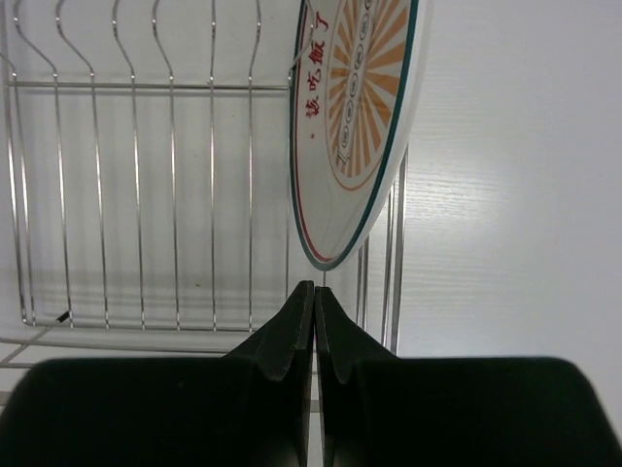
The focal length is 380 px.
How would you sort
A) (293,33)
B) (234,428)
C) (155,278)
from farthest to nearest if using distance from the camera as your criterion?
(155,278) → (293,33) → (234,428)

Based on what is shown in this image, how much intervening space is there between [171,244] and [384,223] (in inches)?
7.27

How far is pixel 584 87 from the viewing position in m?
0.316

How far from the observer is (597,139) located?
1.052ft

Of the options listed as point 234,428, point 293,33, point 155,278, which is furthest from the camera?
point 155,278

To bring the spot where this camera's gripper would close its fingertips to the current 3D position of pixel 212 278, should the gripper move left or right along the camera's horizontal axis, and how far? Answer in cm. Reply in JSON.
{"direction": "left", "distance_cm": 8.9}

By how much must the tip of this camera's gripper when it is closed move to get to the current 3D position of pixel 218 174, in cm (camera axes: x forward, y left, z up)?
(17.5, 8.2, 7.5)

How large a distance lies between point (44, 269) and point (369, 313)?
289 millimetres

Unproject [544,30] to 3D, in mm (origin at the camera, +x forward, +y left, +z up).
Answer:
(311, -187, 171)

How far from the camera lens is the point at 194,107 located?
1.040 ft

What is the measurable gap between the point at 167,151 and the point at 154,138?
0.015 metres

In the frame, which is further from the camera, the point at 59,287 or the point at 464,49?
the point at 59,287

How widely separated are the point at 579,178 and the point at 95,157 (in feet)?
1.356

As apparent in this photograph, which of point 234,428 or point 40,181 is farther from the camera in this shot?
point 40,181

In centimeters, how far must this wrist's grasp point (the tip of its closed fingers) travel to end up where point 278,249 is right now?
18.5

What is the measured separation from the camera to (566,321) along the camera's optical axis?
1.109ft

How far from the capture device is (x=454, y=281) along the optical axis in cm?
33.4

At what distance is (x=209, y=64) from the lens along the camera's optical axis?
1.028 ft

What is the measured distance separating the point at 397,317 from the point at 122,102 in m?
0.298

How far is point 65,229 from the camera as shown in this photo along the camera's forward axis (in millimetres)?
327

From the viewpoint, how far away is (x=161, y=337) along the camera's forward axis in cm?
34.0

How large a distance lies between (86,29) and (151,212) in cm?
15.7

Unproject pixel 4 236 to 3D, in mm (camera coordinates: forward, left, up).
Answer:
(329, 273, 1)

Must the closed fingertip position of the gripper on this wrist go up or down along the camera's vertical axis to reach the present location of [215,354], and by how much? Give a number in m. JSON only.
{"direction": "down", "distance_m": 0.083}

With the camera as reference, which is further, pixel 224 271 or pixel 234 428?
pixel 224 271

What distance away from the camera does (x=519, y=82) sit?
31.5 centimetres

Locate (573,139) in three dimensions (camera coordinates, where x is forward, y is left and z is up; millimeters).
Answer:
(321, -217, 83)
